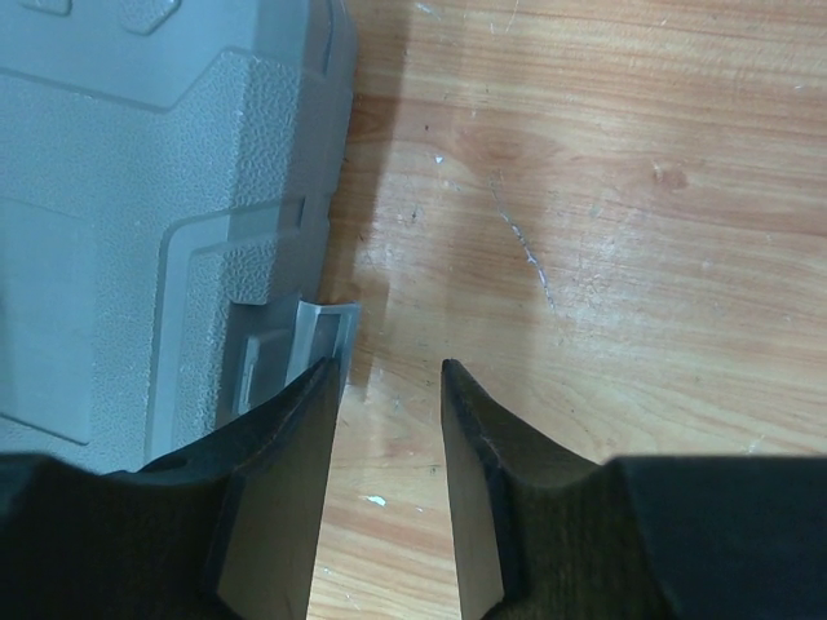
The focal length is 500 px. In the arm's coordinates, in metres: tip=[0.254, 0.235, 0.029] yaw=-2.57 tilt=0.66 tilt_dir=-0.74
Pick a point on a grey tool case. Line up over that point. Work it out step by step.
Grey tool case: pixel (173, 129)
Where the gripper would land: (400, 354)
Error right in the image ≈ -0.040 m
Error up in the image ≈ 0.065 m
Image right, in the arm's axes = (cos(yaw), sin(yaw)) = (cos(-2.57), sin(-2.57)) = (-0.841, -0.541)
Image up, in the arm's axes = (-sin(yaw), cos(yaw)) = (0.541, -0.841)
Move = error right · image right + error up · image up = -0.040 · (-0.841, -0.541) + 0.065 · (0.541, -0.841) = (0.069, -0.033) m
Target = tip + move = (0.254, 0.235) + (0.069, -0.033) = (0.323, 0.202) m
Length of the move = √(0.069² + (-0.033)²) = 0.076 m
Lined up to begin with (within 0.02 m)? 0.076 ≥ 0.02, so no
